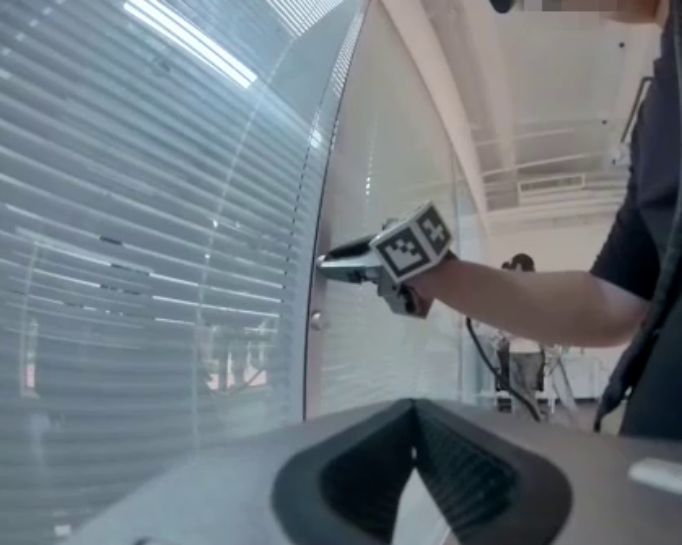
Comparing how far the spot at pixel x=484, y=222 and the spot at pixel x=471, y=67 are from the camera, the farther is the spot at pixel x=484, y=222.
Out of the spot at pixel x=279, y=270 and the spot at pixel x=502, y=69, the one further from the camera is the spot at pixel x=502, y=69.
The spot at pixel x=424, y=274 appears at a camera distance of 0.30 metres.
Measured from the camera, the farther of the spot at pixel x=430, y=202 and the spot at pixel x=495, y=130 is the spot at pixel x=495, y=130.
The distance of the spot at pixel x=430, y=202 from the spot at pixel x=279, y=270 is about 0.24 metres.
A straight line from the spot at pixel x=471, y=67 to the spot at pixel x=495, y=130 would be 0.86 metres long.
